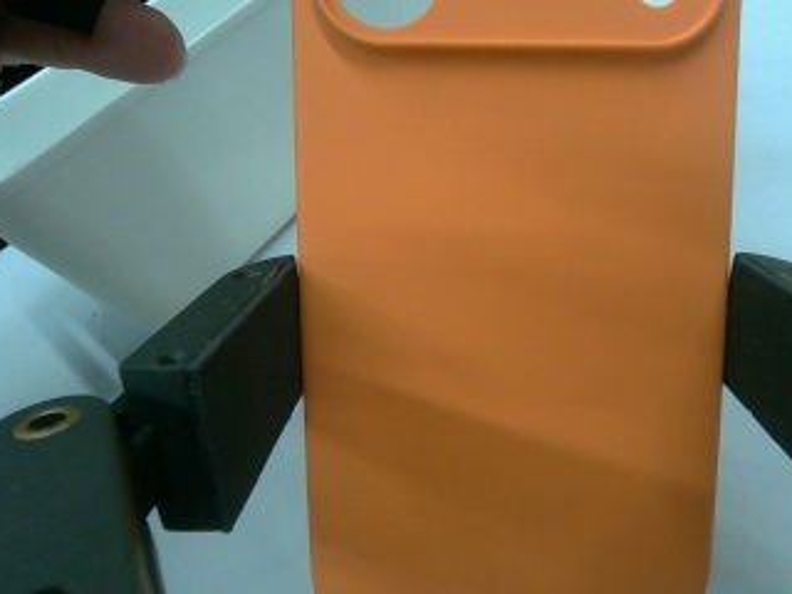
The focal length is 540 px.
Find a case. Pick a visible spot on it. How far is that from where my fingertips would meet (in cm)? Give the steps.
Where the fingertips would meet: pixel (516, 328), depth ≈ 11.2 cm
Case: pixel (513, 308), depth ≈ 8.8 cm
Ahead = object depth - fingertip depth = 8.8 - 11.2 = -2.4 cm
Right of the fingertips ≈ -0.2 cm
Down from the fingertips ≈ -0.5 cm
Total distance = sqrt(ahead^2 + right^2 + down^2) = sqrt((-2.4)^2 + (-0.2)^2 + (-0.5)^2) = 2.5 cm
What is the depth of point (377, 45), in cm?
8.6
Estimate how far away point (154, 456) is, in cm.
6.4
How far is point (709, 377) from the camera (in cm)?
8.8
